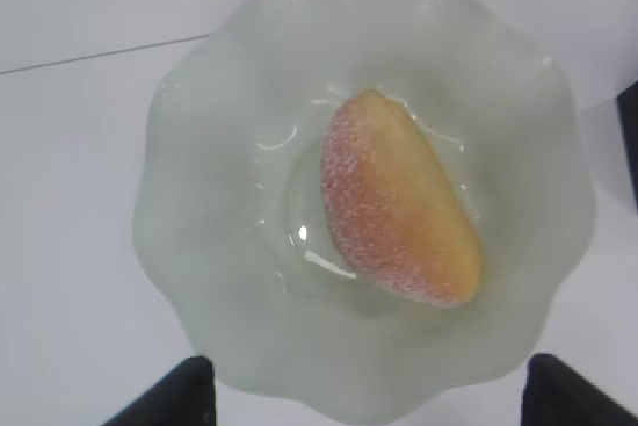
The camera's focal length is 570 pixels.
> Horizontal alignment with the plate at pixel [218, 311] requires moving which way, left or right?
Left.
> how far do I still have to push forward to be even with the plate
Roughly 163 mm.
